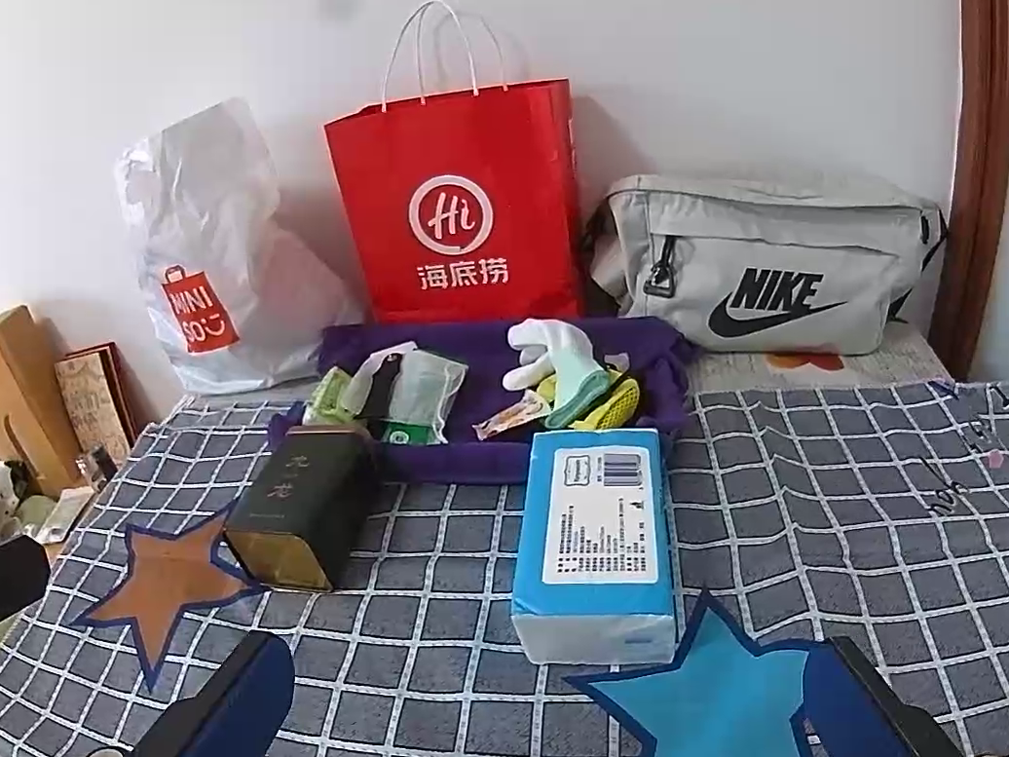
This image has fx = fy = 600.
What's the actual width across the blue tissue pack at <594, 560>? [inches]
3.5 inches.
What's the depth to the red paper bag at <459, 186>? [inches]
20.9 inches.
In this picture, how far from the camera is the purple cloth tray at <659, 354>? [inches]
21.1 inches.
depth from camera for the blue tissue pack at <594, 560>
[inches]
13.3 inches.
